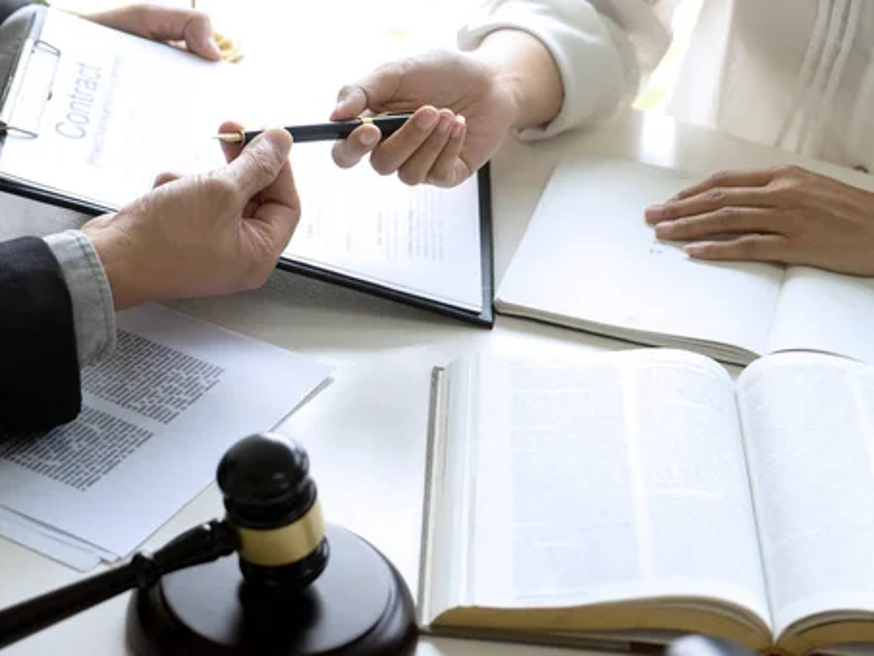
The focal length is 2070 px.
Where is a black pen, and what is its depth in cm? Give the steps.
Pixel: (327, 130)
Endpoints: (218, 139), (406, 122)
Span in pixels = sqrt((406 - 218)^2 + (139 - 122)^2) = 189 px
Real span: about 10.5 cm
Depth = focal length * real span / span in pixels = 2070 * 10.5 / 189 = 115.0 cm
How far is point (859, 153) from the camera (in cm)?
137.4
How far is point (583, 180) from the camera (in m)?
1.242
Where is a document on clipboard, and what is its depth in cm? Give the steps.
Pixel: (172, 122)
Endpoints: (10, 80), (489, 265)
Span in pixels = sqrt((489 - 10)^2 + (265 - 80)^2) = 513 px
Real span: about 29.0 cm
Depth = focal length * real span / span in pixels = 2070 * 29.0 / 513 = 117.0 cm
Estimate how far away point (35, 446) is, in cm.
98.8
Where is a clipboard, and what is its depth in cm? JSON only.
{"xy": [27, 124], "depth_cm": 111.4}
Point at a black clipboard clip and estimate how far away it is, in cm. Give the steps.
Pixel: (27, 89)
Endpoints: (4, 137), (45, 41)
Span in pixels = sqrt((45 - 4)^2 + (137 - 41)^2) = 104 px
Real span: about 5.8 cm
Depth = focal length * real span / span in pixels = 2070 * 5.8 / 104 = 115.4 cm
